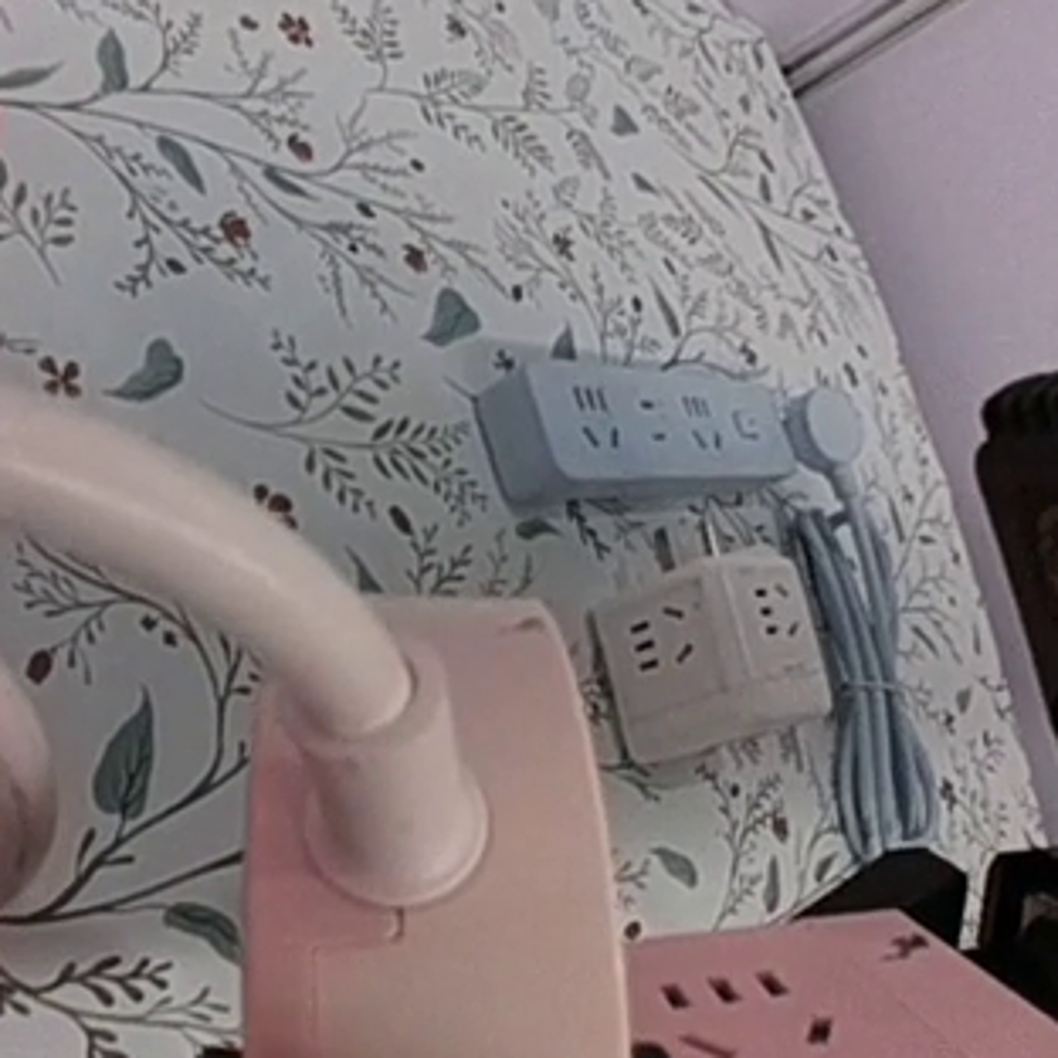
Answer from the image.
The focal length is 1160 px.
Q: Would the NumPy slice img[:, :img.shape[1] // 2] include the white adaptor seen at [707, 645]?
A: no
Q: Tapping the white adaptor on its left edge sends it which way, toward the centre or away from the centre of the image?
A: away from the centre
